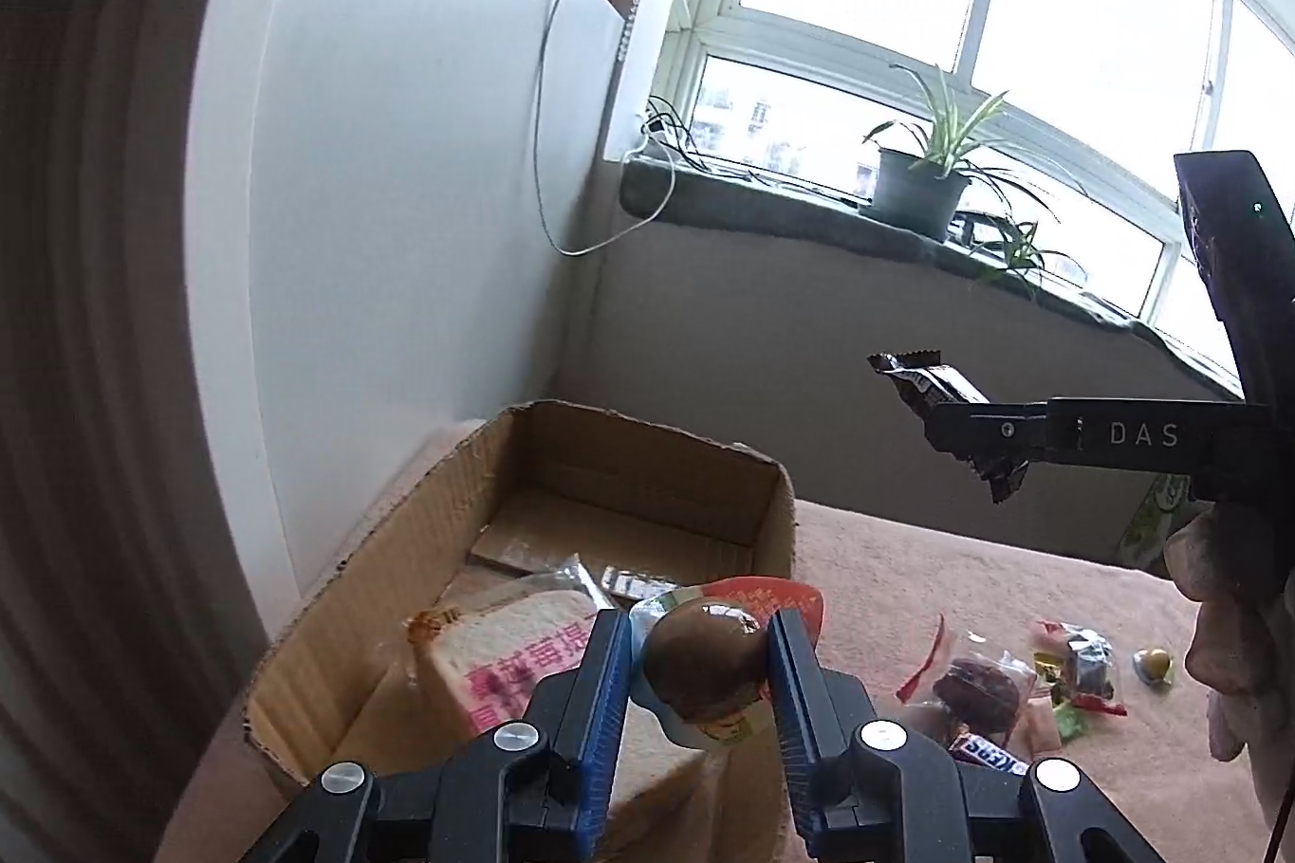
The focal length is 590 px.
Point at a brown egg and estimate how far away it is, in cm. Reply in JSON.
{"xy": [708, 651], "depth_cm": 11.5}
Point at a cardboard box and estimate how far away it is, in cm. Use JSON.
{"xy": [655, 506], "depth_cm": 36.0}
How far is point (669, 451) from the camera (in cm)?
34.5
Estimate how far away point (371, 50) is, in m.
0.182
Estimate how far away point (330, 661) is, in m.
0.181
